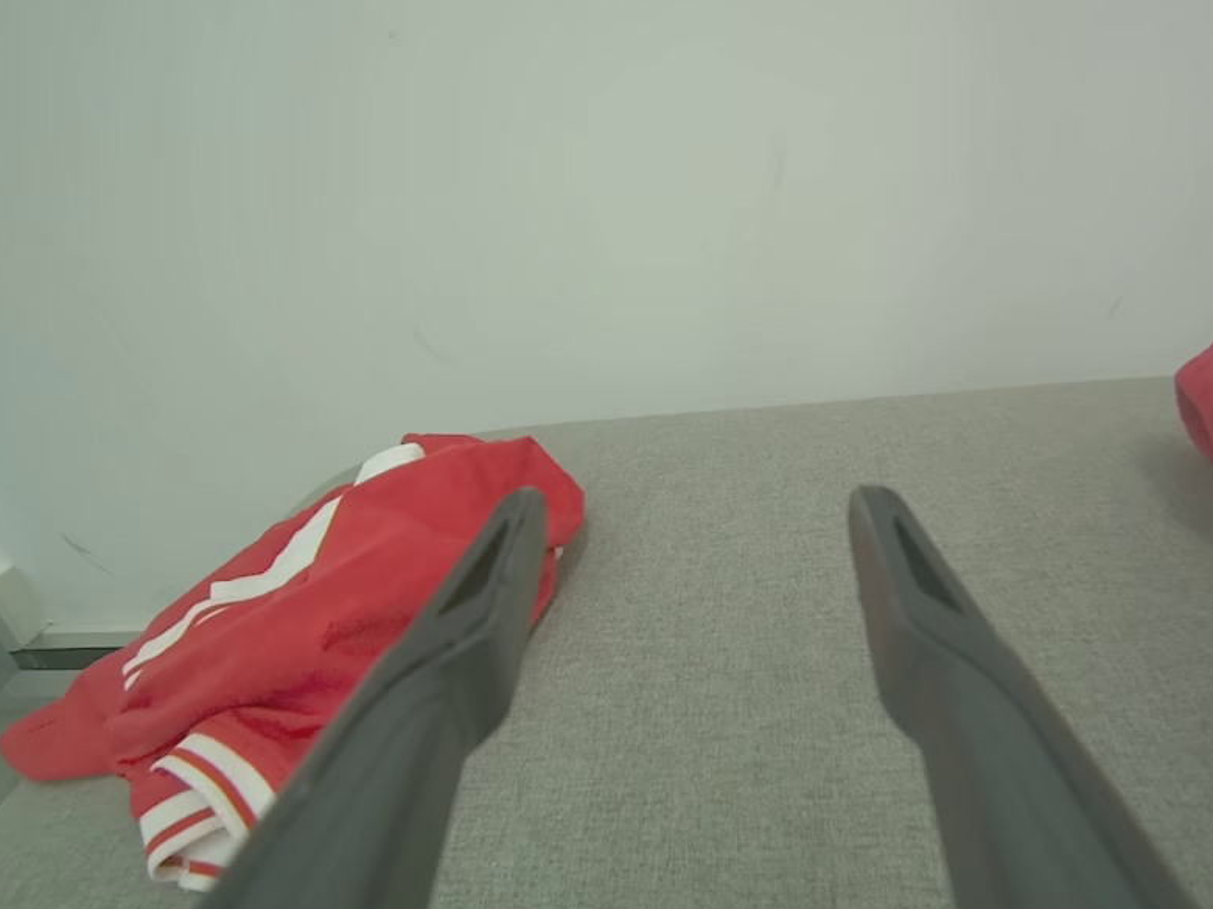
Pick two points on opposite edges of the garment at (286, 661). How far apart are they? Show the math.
Physical size ~ 19.7 cm
Edges: (131, 788), (544, 450)
Apparent size = sqrt((544 - 131)**2 + (788 - 450)**2) = 534 px
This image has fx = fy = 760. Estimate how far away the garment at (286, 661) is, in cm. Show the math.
Depth = focal length * physical size / apparent size = 760 * 19.7 / 534 = 28.0 cm
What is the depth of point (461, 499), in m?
0.315
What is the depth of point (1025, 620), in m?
0.280
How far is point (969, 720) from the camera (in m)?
0.074
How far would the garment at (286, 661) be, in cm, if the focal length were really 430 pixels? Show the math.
Depth = focal length * physical size / apparent size = 430 * 19.7 / 534 = 15.9 cm
